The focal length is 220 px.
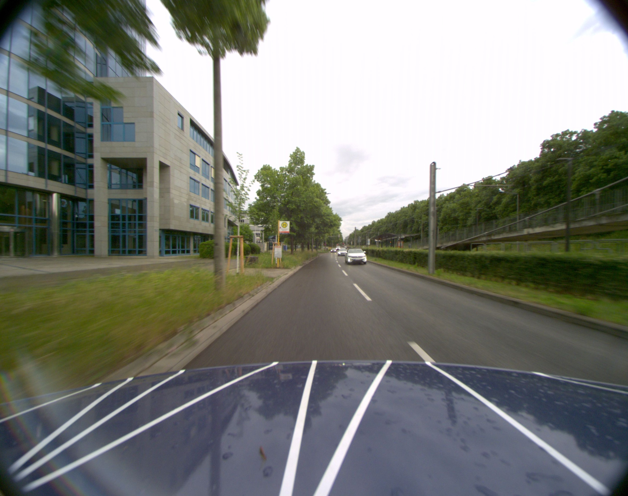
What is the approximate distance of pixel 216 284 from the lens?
5.46 meters

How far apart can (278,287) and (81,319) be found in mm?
6526

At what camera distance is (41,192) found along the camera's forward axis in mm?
22380

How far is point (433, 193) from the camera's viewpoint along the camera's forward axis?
11009 mm

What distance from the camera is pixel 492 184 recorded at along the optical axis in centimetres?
4947

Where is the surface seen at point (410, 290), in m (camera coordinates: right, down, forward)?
(3.79, 1.57, 8.74)

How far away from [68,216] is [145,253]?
951 centimetres

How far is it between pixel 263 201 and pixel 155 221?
1111cm

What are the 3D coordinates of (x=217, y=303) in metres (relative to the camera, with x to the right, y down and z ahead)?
(-2.22, 1.20, 4.99)

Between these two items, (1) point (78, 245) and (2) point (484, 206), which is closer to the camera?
(1) point (78, 245)

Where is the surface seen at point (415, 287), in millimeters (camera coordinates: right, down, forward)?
(4202, 1538, 9239)

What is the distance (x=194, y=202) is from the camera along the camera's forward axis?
2921 centimetres

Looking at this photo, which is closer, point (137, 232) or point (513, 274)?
point (513, 274)

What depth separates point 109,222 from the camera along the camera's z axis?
1006 inches

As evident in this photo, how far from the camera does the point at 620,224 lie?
10.3 meters

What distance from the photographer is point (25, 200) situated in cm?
2425

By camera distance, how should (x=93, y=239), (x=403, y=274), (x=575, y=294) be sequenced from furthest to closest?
(x=93, y=239), (x=403, y=274), (x=575, y=294)

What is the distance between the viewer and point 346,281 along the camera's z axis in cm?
1138

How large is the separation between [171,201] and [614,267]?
31.0 meters

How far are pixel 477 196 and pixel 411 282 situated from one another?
62570 millimetres

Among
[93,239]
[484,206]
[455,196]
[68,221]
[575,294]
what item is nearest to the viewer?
[575,294]

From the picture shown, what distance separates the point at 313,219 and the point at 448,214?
53962 millimetres

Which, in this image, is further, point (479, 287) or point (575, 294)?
point (479, 287)
